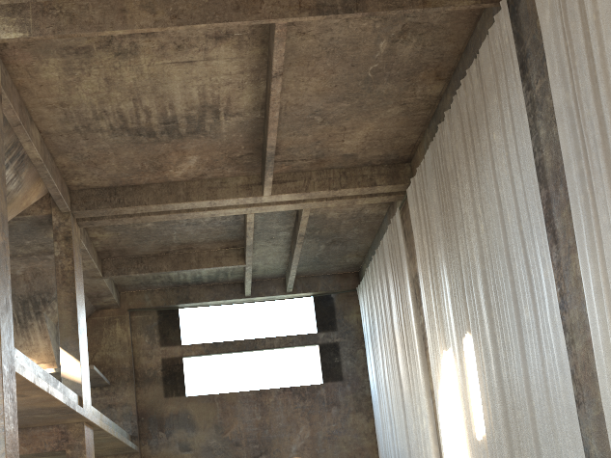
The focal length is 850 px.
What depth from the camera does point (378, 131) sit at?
62.9 feet

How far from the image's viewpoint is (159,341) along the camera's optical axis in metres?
28.6

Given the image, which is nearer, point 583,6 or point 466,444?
point 583,6

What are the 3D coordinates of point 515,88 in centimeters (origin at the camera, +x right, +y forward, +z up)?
(313, 1331, 206)

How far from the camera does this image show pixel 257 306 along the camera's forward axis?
2300 inches

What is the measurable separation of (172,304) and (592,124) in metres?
20.0

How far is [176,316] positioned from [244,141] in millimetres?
11662

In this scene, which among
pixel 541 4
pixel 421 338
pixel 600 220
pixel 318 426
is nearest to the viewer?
pixel 600 220

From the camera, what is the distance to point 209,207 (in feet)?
68.9

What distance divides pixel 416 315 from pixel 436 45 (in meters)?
7.22

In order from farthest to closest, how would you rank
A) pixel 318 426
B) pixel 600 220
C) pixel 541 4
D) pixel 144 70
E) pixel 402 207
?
pixel 318 426 → pixel 402 207 → pixel 144 70 → pixel 541 4 → pixel 600 220

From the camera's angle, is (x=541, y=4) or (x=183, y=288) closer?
(x=541, y=4)

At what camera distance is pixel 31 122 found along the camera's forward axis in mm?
16600

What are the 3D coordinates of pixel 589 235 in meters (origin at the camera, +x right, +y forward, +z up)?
(3.57, 10.96, -0.11)

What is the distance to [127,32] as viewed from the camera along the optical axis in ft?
44.0

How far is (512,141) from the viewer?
13.6 meters

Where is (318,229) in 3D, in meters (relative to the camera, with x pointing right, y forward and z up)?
(0.36, 24.95, -0.05)

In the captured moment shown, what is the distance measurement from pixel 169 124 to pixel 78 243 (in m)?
4.66

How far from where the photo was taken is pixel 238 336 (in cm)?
5777

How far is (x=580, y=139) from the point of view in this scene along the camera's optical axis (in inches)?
434

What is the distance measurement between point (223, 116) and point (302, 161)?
3.11m

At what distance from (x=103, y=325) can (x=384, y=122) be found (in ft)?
45.5
